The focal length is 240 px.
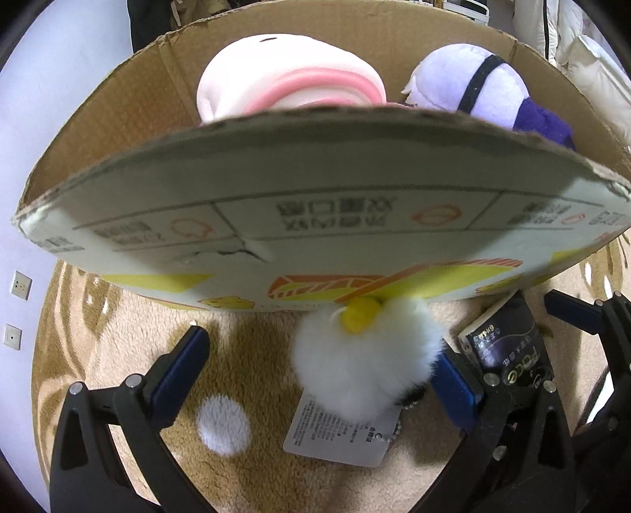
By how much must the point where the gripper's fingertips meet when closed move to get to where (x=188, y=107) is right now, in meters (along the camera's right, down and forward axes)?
(-0.089, -0.142, 0.003)

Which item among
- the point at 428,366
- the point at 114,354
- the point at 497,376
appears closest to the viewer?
the point at 497,376

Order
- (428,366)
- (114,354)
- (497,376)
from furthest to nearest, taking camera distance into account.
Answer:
1. (114,354)
2. (428,366)
3. (497,376)

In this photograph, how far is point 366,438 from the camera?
8.6 centimetres

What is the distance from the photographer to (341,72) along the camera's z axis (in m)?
0.07

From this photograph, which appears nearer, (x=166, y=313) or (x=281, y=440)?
(x=281, y=440)

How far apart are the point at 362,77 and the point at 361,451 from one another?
15.5 cm

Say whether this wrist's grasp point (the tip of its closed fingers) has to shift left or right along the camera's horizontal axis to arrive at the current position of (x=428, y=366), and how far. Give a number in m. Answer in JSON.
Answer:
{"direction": "right", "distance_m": 0.048}

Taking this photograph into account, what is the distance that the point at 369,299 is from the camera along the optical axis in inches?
3.63

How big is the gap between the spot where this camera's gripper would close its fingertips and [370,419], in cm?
6.2

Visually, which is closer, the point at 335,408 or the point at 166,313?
the point at 335,408

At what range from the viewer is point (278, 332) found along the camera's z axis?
11.2cm

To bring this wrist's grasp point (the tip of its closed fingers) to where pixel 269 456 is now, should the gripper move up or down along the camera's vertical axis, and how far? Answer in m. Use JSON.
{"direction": "down", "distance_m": 0.060}

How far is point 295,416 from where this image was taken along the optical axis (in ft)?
0.31

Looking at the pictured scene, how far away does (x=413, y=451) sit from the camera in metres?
0.08

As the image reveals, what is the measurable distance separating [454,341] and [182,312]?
0.14 metres

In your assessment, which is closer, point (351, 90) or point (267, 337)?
point (351, 90)

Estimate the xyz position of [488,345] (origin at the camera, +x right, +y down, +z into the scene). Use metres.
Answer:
(0.083, 0.041, 0.086)

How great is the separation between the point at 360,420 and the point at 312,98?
127 mm

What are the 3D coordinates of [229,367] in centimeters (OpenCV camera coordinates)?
(-4.0, 5.4, 10.6)

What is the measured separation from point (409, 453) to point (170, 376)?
0.11m

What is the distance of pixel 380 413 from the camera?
0.09 m

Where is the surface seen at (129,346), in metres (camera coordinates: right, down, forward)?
(-0.111, 0.054, 0.110)

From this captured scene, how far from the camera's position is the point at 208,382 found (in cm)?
10.2

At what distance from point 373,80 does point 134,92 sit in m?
0.12

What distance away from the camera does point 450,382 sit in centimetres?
7.2

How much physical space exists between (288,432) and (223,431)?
0.03m
